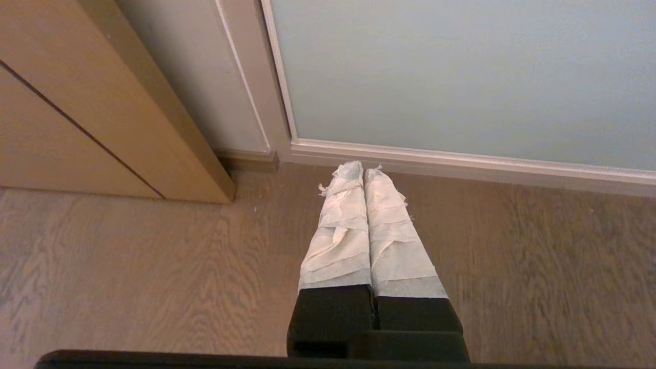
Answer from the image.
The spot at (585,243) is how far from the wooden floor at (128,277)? Roughly 97.4 centimeters in a straight line.
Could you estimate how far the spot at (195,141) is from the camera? Approximately 57.8 centimeters.
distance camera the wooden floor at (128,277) 72.0 centimeters or so.
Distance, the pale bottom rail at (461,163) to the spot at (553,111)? Straight line: 19.9 centimeters.
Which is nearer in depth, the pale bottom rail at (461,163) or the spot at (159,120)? The nearer one is the spot at (159,120).
